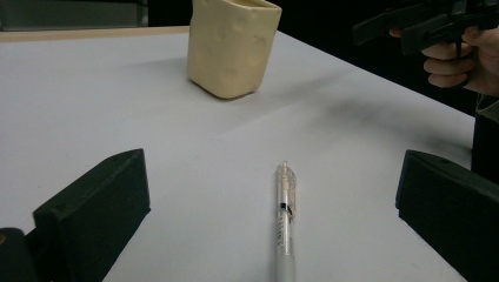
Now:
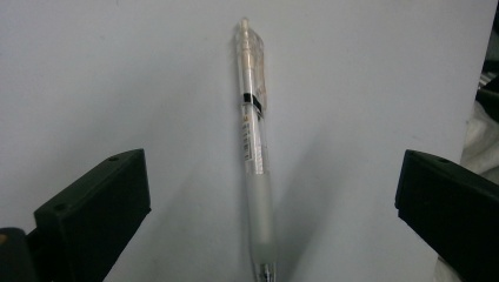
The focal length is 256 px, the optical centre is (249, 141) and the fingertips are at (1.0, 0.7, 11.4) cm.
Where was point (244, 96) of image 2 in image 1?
[281, 205]
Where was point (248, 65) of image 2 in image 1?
[285, 187]
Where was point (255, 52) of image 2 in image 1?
[291, 181]
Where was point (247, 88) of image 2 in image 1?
[283, 200]
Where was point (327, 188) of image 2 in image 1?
out of view
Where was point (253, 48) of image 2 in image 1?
[289, 178]
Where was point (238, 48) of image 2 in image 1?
[279, 177]
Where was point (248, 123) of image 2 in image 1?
[283, 221]
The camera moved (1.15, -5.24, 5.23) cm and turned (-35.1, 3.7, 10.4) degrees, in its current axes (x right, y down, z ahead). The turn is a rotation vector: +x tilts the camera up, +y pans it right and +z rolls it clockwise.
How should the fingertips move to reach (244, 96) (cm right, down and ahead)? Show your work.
Same point in image 1: (281, 205)
Lens distortion: small
Corrected for the turn = (281, 205) rotated by (35.1, -3.7, -10.4) degrees = (261, 38)
Shift in y = 38 - 96 = -58 px
Pixels from centre = 38 - 141 = -103 px
Depth = (focal length × move down - pixels from centre × move ahead) / shift = (256 × (-5.24) - (-103) × 5.23) / (-58) = (-1341.44 - (-538.69)) / (-58) = -802.75 / (-58) = 13.8 cm
Right of the camera = (x - centre x) × depth / focal length = (244 - 249) × 13.8 / 256 = -0.3 cm
Down from the camera = (y - centre y) × depth / focal length = (96 - 141) × 13.8 / 256 = -2.4 cm
Offset = (right, down, depth) - fingertips = (-0.3, -2.4, 13.8) - (1.0, 0.7, 11.4) = (-1.3, -3.1, 2.4) cm
Between the fingers? no
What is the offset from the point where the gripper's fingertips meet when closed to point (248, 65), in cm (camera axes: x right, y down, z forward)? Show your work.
Same point in image 1: (285, 187)
Lens distortion: small
Corrected for the turn = (285, 187) rotated by (35.1, -3.7, -10.4) degrees = (263, 17)
Shift in y = 17 - 65 = -48 px
Pixels from centre = 17 - 141 = -124 px
Depth = (focal length × move down - pixels from centre × move ahead) / shift = (256 × (-5.24) - (-124) × 5.23) / (-48) = (-1341.44 - (-648.52)) / (-48) = -692.92 / (-48) = 14.4 cm
Right of the camera = (x - centre x) × depth / focal length = (248 - 249) × 14.4 / 256 = -0.1 cm
Down from the camera = (y - centre y) × depth / focal length = (65 - 141) × 14.4 / 256 = -4.3 cm
Offset = (right, down, depth) - fingertips = (-0.1, -4.3, 14.4) - (1.0, 0.7, 11.4) = (-1.1, -5.0, 3.0) cm
Between the fingers? no
